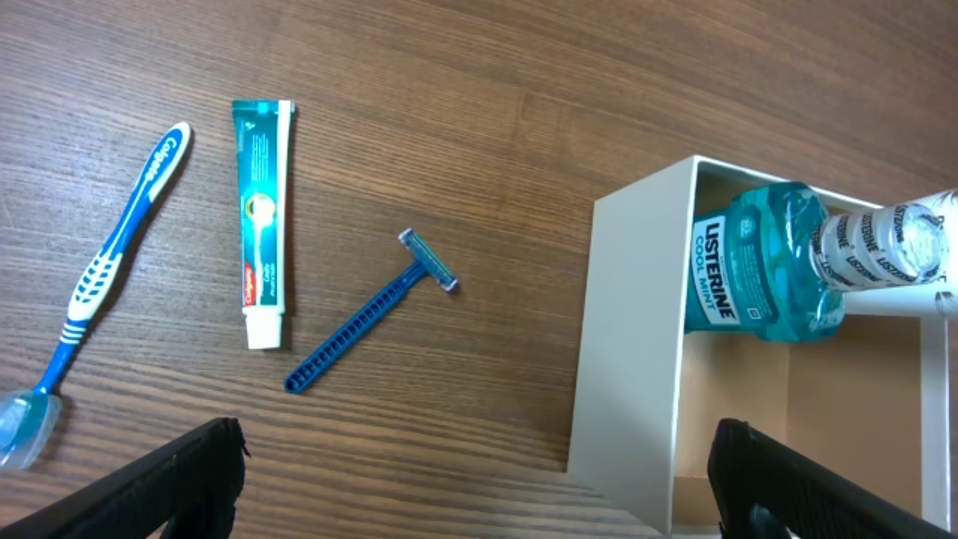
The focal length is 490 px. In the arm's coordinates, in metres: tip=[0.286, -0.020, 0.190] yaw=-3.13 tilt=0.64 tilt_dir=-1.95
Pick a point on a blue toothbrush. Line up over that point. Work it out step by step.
Blue toothbrush: pixel (27, 406)
Spot straight below the gripper: (384, 370)
Error right in the image ~ -0.168 m
Error up in the image ~ -0.014 m
Image right, in the arm's axes = (cos(yaw), sin(yaw)) = (cos(-3.13), sin(-3.13)) = (-1.000, -0.012)
Image up, in the arm's axes = (-sin(yaw), cos(yaw)) = (0.012, -1.000)
Move = error right * image right + error up * image up = -0.168 * (-1.000, -0.012) + (-0.014) * (0.012, -1.000) = (0.168, 0.016) m
Target = tip + move = (0.286, -0.020) + (0.168, 0.016) = (0.454, -0.004) m
Length of the move = sqrt(0.168**2 + 0.016**2) = 0.169 m
Lined up before the move (within 0.02 m)? 0.169 >= 0.02, so no
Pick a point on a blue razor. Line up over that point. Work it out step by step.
Blue razor: pixel (427, 264)
Spot straight below the gripper: (384, 370)
Error right in the image ~ 0.022 m
Error up in the image ~ 0.062 m
Image right, in the arm's axes = (cos(yaw), sin(yaw)) = (cos(-3.13), sin(-3.13)) = (-1.000, -0.012)
Image up, in the arm's axes = (-sin(yaw), cos(yaw)) = (0.012, -1.000)
Move = error right * image right + error up * image up = 0.022 * (-1.000, -0.012) + 0.062 * (0.012, -1.000) = (-0.021, -0.062) m
Target = tip + move = (0.286, -0.020) + (-0.021, -0.062) = (0.265, -0.082) m
Length of the move = sqrt((-0.021)**2 + (-0.062)**2) = 0.065 m
Lined up before the move (within 0.02 m)? 0.065 >= 0.02, so no
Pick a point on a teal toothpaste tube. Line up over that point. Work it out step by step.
Teal toothpaste tube: pixel (261, 114)
Spot straight below the gripper: (384, 370)
Error right in the image ~ -0.076 m
Error up in the image ~ 0.145 m
Image right, in the arm's axes = (cos(yaw), sin(yaw)) = (cos(-3.13), sin(-3.13)) = (-1.000, -0.012)
Image up, in the arm's axes = (-sin(yaw), cos(yaw)) = (0.012, -1.000)
Move = error right * image right + error up * image up = -0.076 * (-1.000, -0.012) + 0.145 * (0.012, -1.000) = (0.078, -0.144) m
Target = tip + move = (0.286, -0.020) + (0.078, -0.144) = (0.364, -0.164) m
Length of the move = sqrt(0.078**2 + (-0.144)**2) = 0.164 m
Lined up before the move (within 0.02 m)? 0.164 >= 0.02, so no
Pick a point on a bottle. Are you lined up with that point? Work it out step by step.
Bottle: pixel (780, 256)
Spot straight below the gripper: (384, 370)
Error right in the image ~ 0.164 m
Error up in the image ~ 0.056 m
Image right, in the arm's axes = (cos(yaw), sin(yaw)) = (cos(-3.13), sin(-3.13)) = (-1.000, -0.012)
Image up, in the arm's axes = (-sin(yaw), cos(yaw)) = (0.012, -1.000)
Move = error right * image right + error up * image up = 0.164 * (-1.000, -0.012) + 0.056 * (0.012, -1.000) = (-0.163, -0.058) m
Target = tip + move = (0.286, -0.020) + (-0.163, -0.058) = (0.123, -0.078) m
Length of the move = sqrt((-0.163)**2 + (-0.058)**2) = 0.173 m
Lined up (within 0.02 m)? 0.173 >= 0.02, so no
